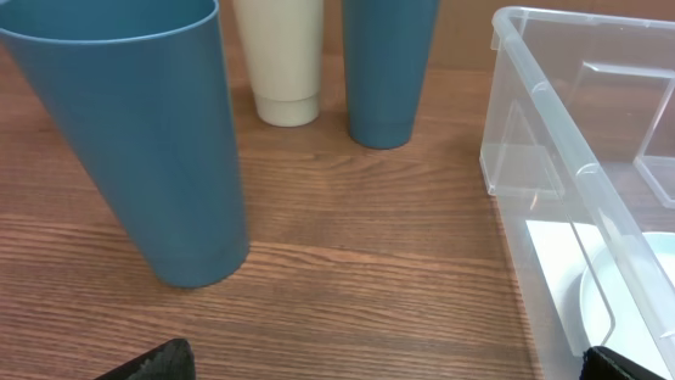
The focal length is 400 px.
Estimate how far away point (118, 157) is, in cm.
18.0
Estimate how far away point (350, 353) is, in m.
0.241
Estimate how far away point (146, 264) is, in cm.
27.6
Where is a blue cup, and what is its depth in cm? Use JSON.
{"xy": [387, 24], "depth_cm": 31.7}
